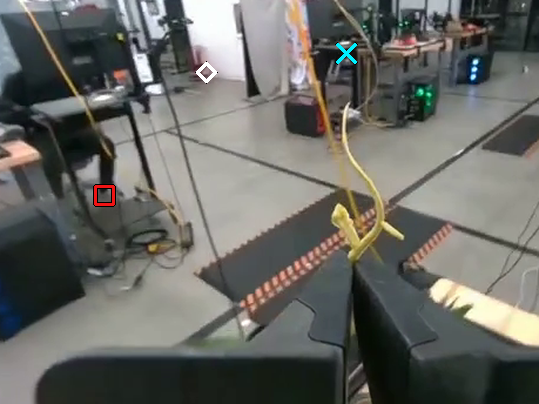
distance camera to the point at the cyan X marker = 4.63 metres
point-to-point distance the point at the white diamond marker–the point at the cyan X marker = 3.00 metres
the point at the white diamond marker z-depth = 6.80 metres
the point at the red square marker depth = 3.20 metres
